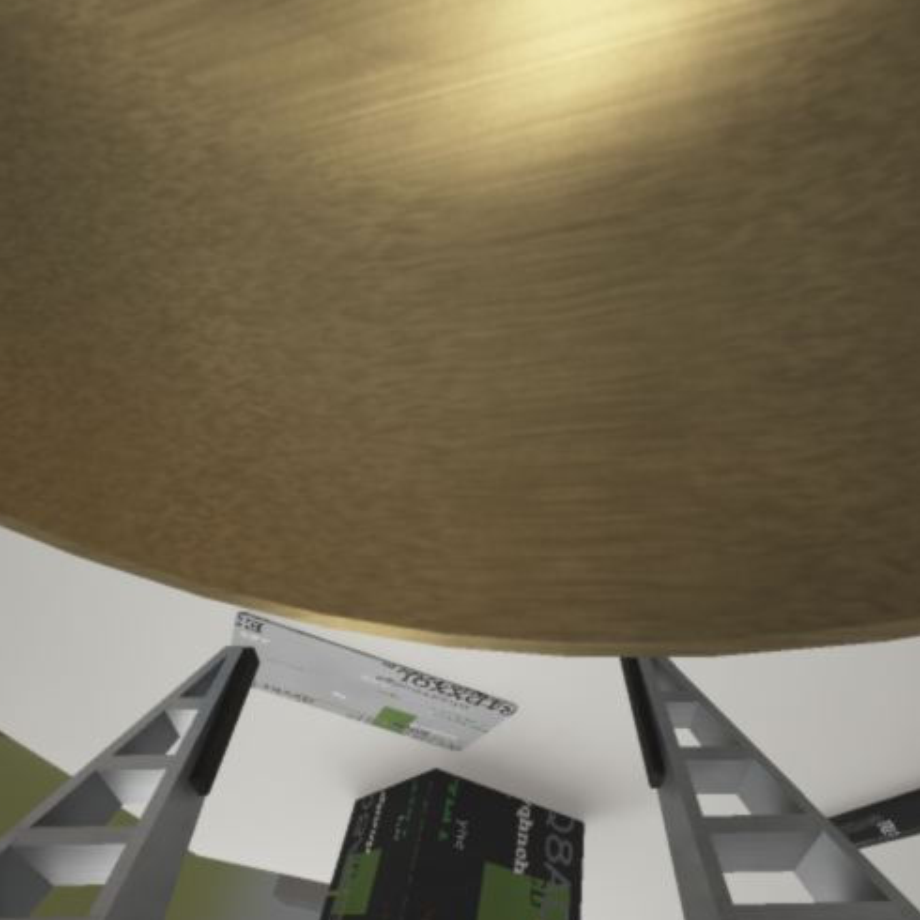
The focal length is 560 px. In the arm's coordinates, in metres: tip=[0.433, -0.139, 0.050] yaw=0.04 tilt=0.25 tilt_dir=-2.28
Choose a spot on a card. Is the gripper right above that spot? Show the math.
Card: at (367, 686)
Where the gripper would land: (453, 595)
Offset right in the picture ≈ -0.030 m
Offset up in the picture ≈ -0.059 m
Picture right, in the arm's axes = (cos(yaw), sin(yaw)) = (cos(0.04), sin(0.04)) = (0.999, 0.040)
Picture up, in the arm's axes = (-sin(yaw), cos(yaw)) = (-0.040, 0.999)
Move = offset right · picture right + offset up · picture up = -0.030 · (0.999, 0.040) + (-0.059) · (-0.040, 0.999) = (-0.028, -0.060) m
Goal = tip + move = (0.433, -0.139) + (-0.028, -0.060) = (0.405, -0.199) m
Distance to move = √((-0.028)² + (-0.060)²) = 0.066 m
Lined up (within 0.02 m)? 0.066 ≥ 0.02, so no
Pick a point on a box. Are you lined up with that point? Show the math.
Box: at (460, 883)
Where the gripper would land: (453, 595)
Offset right in the picture ≈ 0.003 m
Offset up in the picture ≈ -0.141 m
Picture right, in the arm's axes = (cos(yaw), sin(yaw)) = (cos(0.04), sin(0.04)) = (0.999, 0.040)
Picture up, in the arm's axes = (-sin(yaw), cos(yaw)) = (-0.040, 0.999)
Move = offset right · picture right + offset up · picture up = 0.003 · (0.999, 0.040) + (-0.141) · (-0.040, 0.999) = (0.009, -0.141) m
Goal = tip + move = (0.433, -0.139) + (0.009, -0.141) = (0.442, -0.280) m
Distance to move = √(0.009² + (-0.141)²) = 0.141 m
Lined up (within 0.02 m)? 0.141 ≥ 0.02, so no
